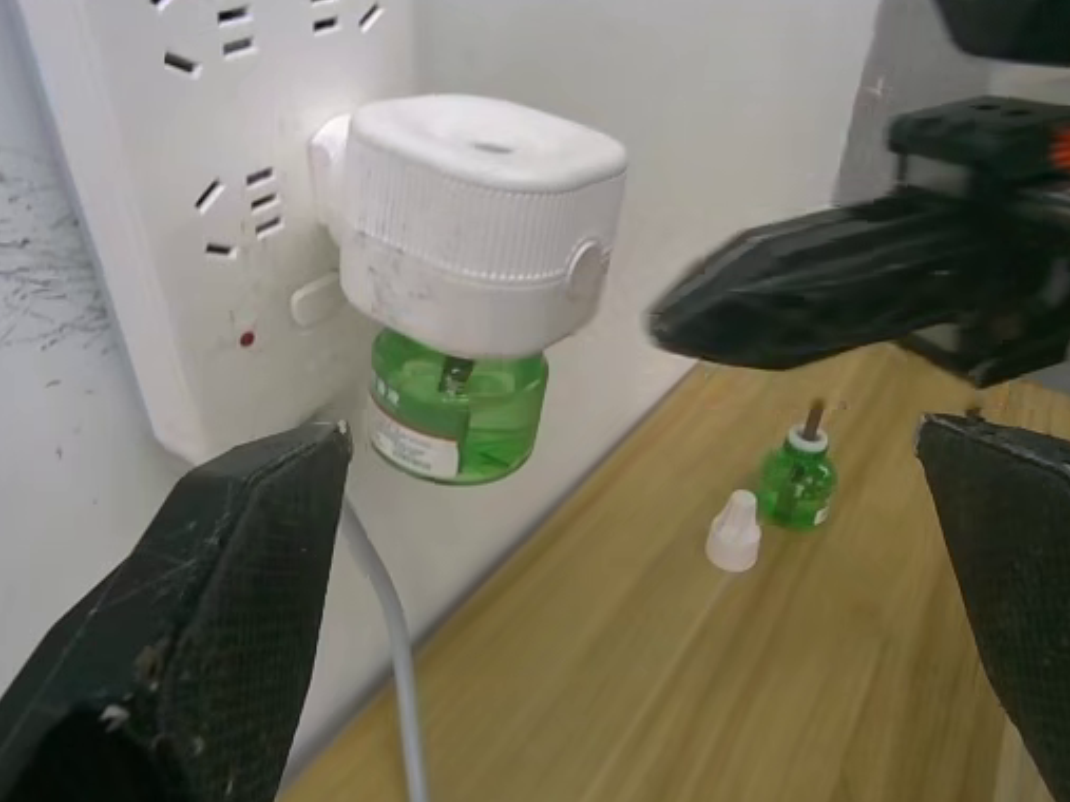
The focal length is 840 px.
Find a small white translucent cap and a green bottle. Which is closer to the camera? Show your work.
Small white translucent cap: at (735, 535), depth ≈ 41.6 cm
Green bottle: at (450, 418), depth ≈ 19.8 cm
Comparison: 19.8 < 41.6
Closer: green bottle
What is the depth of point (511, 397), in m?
0.202
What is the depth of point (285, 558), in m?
0.080
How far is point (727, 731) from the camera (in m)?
0.353
